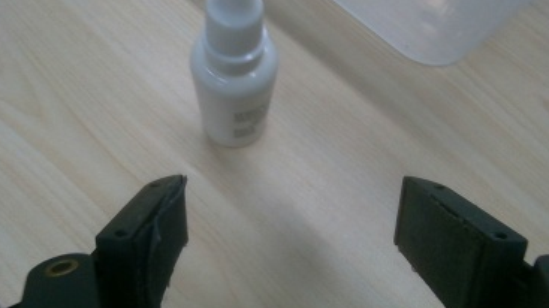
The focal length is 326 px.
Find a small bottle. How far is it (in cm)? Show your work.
Location: (234, 70)
Edges: (190, 70), (277, 70)
Span in the image = 277 - 190 = 87 px
True span ≈ 2.9 cm
Depth = focal length × true span / span in the image = 326 × 2.9 / 87 = 10.9 cm
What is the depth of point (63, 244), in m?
0.139
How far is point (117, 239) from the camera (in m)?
0.064
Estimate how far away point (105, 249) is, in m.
0.065
